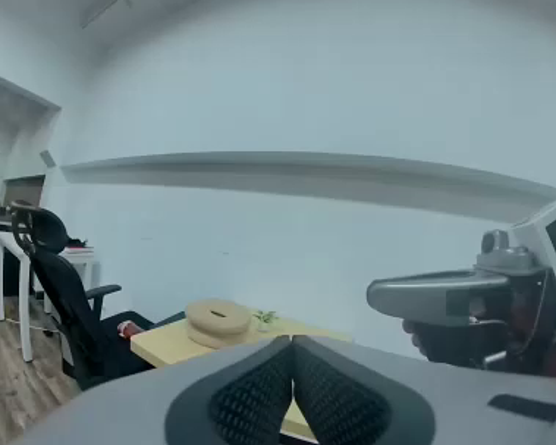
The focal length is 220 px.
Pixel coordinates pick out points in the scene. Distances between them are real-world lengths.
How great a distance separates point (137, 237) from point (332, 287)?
1311 millimetres

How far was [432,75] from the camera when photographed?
78.8 centimetres

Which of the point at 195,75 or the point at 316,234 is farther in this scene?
the point at 195,75

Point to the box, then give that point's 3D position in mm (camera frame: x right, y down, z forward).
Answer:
[219,319], at (-187, 305, 654)

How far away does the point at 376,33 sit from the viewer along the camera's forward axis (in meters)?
0.896

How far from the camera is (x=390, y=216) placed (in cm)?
93.5

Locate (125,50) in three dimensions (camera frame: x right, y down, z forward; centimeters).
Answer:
(-159.8, -180.6, 173.9)

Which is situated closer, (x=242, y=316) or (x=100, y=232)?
(x=242, y=316)

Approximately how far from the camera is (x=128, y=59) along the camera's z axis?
1.663 m

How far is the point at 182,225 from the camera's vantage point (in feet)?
4.191

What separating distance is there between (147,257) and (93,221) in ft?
2.688

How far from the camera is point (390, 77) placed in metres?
0.850

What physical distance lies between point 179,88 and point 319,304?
155.1 cm

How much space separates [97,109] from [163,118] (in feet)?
3.765

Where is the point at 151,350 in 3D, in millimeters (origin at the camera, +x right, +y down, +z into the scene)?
(-342, 340, 501)

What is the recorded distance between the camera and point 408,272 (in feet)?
2.881

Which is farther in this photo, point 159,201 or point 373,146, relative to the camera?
point 159,201

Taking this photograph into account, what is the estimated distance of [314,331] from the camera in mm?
910
